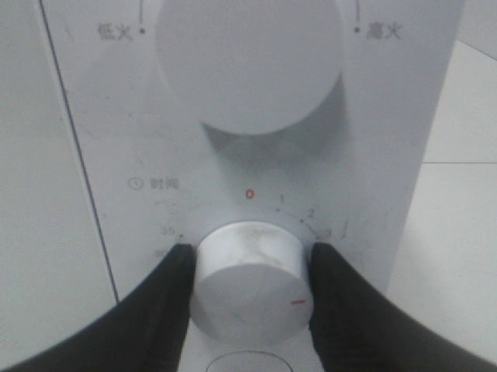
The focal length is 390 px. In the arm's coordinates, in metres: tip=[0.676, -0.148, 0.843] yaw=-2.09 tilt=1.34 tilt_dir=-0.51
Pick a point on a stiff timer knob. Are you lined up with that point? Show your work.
Stiff timer knob: at (246, 283)
Where the gripper would land if it went straight down: (249, 271)
Error right in the picture ≈ -0.001 m
Error up in the picture ≈ -0.012 m
Picture right, in the arm's axes = (cos(yaw), sin(yaw)) = (cos(-2.09), sin(-2.09)) = (-0.496, -0.868)
Picture up, in the arm's axes = (-sin(yaw), cos(yaw)) = (0.868, -0.496)
Move = error right × picture right + error up × picture up = -0.001 × (-0.496, -0.868) + (-0.012) × (0.868, -0.496) = (-0.010, 0.007) m
Goal = tip + move = (0.676, -0.148) + (-0.010, 0.007) = (0.666, -0.141) m
Length of the move = √((-0.010)² + 0.007²) = 0.012 m
Lined up (within 0.02 m)? 0.012 < 0.02, so yes
